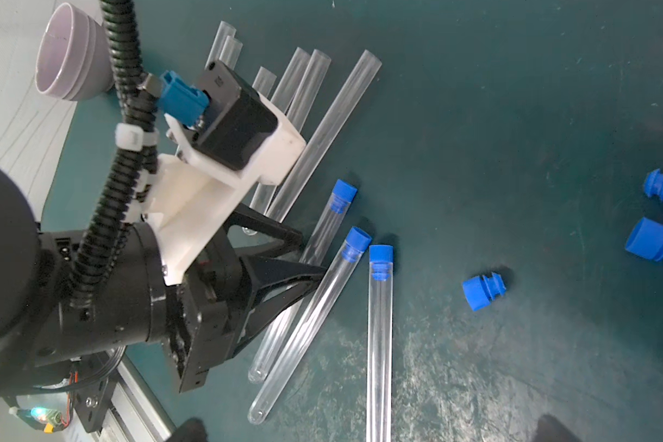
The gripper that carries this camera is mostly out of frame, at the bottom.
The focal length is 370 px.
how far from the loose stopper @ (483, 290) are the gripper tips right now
13 centimeters, roughly.
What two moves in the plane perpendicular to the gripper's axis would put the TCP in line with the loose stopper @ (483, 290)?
It's 6 centimeters to the right and 3 centimeters down.
